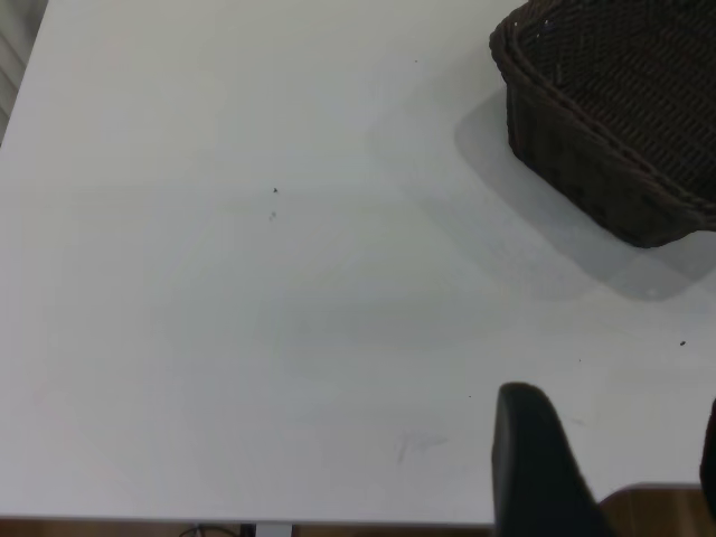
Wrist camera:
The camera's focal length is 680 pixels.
Q1. Depth reading at point (78, 440)?
A1. 429 mm

Q2. How far away from the viewer does point (305, 464) sit?
A2. 420 mm

Q3. How far is point (407, 479) away from point (305, 464)?
A3. 62 mm

Q4. What's the range from the camera to point (610, 500)?
A4. 416 mm

Q5. Is it more than 300 mm from the camera to point (281, 412)?
A5. Yes

Q6. Guess how far point (505, 68) is from the lens.
A6. 422 mm

